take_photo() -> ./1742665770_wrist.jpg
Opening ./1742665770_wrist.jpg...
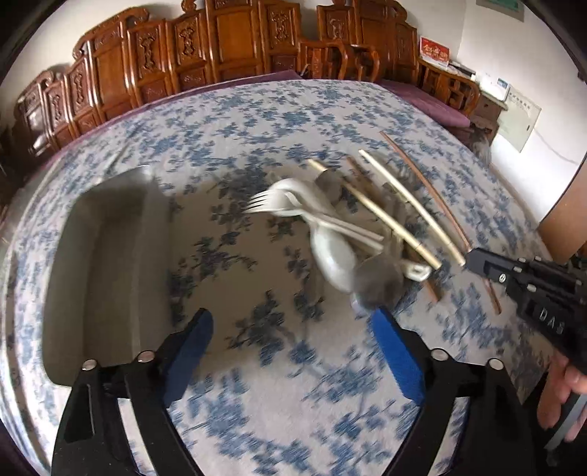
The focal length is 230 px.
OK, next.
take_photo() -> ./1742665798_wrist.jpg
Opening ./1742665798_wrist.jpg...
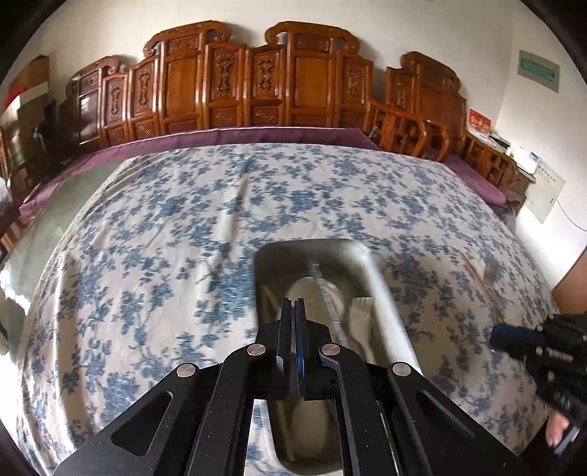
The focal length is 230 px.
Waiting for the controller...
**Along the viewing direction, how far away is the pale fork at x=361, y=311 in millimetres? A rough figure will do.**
218 mm

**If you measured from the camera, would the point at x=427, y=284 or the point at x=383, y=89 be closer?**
The point at x=427, y=284

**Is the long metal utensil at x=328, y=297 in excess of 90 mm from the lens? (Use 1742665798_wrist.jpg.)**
Yes

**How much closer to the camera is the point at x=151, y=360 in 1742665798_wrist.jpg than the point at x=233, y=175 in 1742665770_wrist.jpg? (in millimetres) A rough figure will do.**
77 mm

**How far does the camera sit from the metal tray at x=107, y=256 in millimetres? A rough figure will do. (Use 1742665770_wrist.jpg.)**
185 mm

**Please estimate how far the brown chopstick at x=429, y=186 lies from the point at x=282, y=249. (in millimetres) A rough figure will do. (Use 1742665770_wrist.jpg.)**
216 mm

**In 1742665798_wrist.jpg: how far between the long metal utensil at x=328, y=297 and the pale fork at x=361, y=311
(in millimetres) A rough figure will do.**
39 mm

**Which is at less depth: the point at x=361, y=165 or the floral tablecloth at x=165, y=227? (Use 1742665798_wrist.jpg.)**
The floral tablecloth at x=165, y=227

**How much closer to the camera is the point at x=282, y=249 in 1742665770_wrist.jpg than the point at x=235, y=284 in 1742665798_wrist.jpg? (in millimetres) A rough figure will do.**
57 mm

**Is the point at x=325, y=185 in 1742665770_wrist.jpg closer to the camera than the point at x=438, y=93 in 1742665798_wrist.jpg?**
Yes

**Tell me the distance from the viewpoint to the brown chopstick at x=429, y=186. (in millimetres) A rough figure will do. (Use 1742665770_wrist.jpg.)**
253 mm

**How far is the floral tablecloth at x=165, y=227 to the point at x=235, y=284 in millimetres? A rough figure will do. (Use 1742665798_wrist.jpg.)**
161 mm

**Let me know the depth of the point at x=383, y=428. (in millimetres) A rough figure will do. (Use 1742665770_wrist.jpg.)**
113 mm

